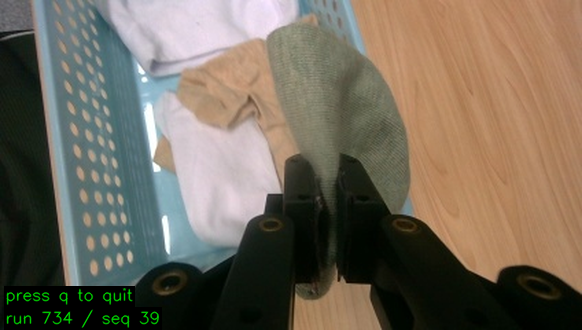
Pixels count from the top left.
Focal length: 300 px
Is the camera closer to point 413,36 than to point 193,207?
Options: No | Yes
No

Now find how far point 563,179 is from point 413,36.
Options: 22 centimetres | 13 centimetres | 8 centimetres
22 centimetres

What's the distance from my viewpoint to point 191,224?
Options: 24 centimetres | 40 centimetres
24 centimetres

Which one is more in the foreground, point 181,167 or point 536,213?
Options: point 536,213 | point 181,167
point 181,167

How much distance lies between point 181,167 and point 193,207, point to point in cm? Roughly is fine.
3 centimetres

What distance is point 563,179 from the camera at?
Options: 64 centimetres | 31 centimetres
31 centimetres

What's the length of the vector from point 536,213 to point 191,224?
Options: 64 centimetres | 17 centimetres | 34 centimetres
34 centimetres

